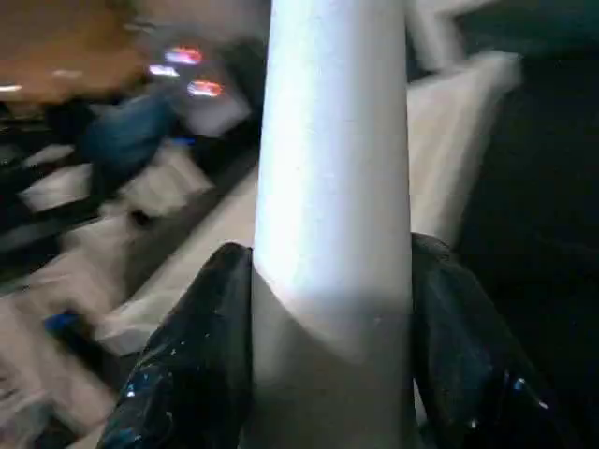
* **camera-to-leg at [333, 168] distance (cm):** 8.5
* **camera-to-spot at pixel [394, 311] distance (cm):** 8.4
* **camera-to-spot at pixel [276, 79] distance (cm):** 9.7
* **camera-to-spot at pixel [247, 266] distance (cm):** 9.1
